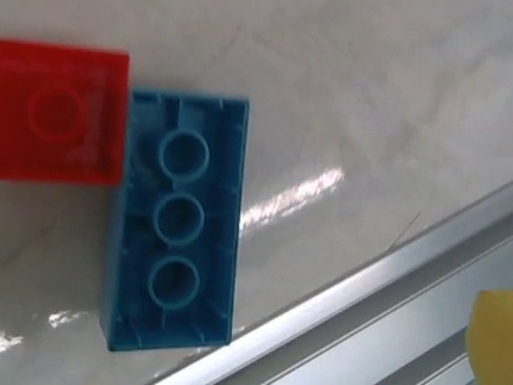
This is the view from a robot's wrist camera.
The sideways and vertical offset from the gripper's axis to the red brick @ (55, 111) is 3.7 cm left and 1.7 cm up.
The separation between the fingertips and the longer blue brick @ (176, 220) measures 4.6 cm.
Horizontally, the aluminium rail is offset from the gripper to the right.
